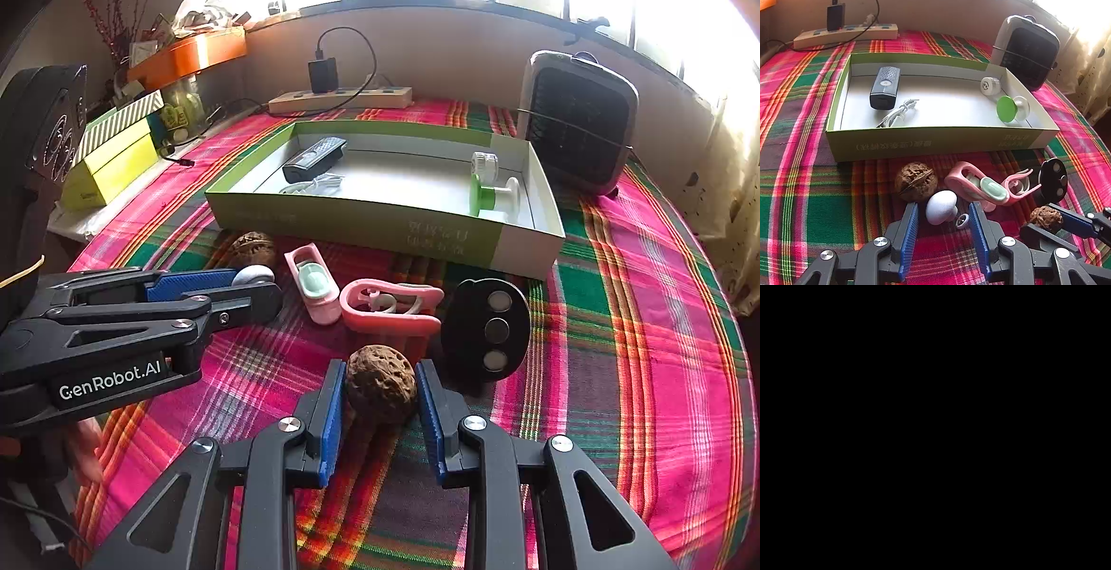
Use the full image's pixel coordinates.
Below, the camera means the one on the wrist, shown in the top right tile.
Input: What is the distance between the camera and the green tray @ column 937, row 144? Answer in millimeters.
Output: 149 mm
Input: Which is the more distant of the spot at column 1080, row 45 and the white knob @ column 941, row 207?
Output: the spot at column 1080, row 45
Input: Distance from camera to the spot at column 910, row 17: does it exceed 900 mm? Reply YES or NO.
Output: NO
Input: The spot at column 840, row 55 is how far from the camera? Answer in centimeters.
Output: 27.6 cm
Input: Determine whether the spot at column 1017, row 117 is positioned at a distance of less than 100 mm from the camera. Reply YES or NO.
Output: NO
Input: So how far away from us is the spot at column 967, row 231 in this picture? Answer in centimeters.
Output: 12.1 cm
